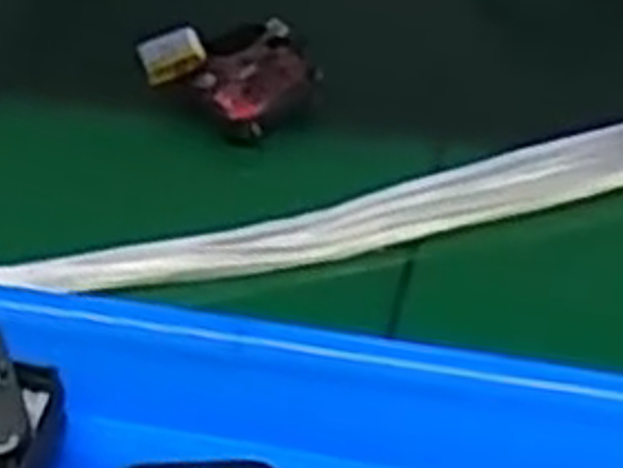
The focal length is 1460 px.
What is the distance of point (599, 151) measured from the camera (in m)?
0.43

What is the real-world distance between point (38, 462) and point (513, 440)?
11.3 centimetres

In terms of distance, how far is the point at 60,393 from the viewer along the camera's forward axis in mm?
357

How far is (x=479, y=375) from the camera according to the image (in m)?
0.35

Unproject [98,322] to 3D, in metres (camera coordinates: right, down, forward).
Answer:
(-0.052, 0.022, 0.357)

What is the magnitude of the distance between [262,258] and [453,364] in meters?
0.08

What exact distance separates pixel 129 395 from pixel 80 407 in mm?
12

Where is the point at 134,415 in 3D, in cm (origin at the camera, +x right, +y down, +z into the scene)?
(-4.4, 4.5, 36.0)

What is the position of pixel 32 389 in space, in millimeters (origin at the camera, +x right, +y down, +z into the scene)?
(-68, 38, 352)

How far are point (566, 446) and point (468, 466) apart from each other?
2.3 cm

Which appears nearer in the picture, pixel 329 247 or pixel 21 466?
pixel 21 466

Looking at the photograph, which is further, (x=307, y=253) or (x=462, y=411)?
(x=307, y=253)

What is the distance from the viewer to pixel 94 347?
0.36 metres

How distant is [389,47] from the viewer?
282.9cm

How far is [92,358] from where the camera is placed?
0.36m

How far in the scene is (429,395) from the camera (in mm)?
355

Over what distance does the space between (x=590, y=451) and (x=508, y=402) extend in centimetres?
2.2

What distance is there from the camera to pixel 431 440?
0.35 m

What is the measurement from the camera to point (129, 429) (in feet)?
1.18

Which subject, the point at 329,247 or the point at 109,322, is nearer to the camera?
the point at 109,322

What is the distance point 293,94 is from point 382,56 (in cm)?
245.0
